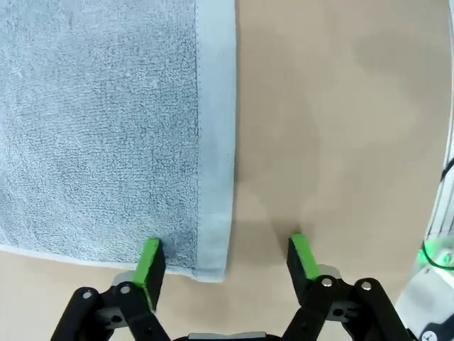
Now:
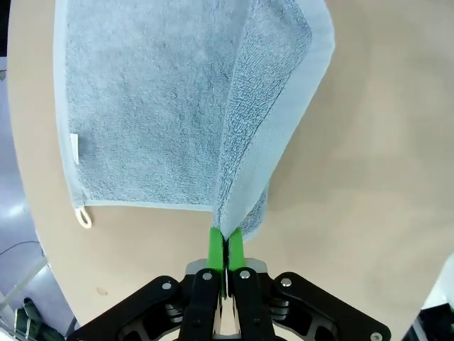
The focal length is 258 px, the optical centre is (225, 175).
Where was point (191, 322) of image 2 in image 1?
on the gripper
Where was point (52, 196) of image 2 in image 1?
out of view
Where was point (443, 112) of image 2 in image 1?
[359, 84]
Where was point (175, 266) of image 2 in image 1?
[23, 308]
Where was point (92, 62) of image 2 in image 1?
out of view
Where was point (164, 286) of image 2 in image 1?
on the gripper
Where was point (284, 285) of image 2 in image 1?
on the gripper
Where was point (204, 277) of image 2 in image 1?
on the gripper
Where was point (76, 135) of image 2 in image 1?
out of view
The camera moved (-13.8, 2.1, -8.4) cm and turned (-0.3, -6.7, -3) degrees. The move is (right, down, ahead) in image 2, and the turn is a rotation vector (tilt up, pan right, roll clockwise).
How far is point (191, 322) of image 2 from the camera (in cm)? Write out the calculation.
Match in image 1: it moves with the camera, so can't triangulate
Depth ≈ 7.7 cm
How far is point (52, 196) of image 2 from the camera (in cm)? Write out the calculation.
Match in image 1: out of view, so can't triangulate
Depth ≈ 28.5 cm
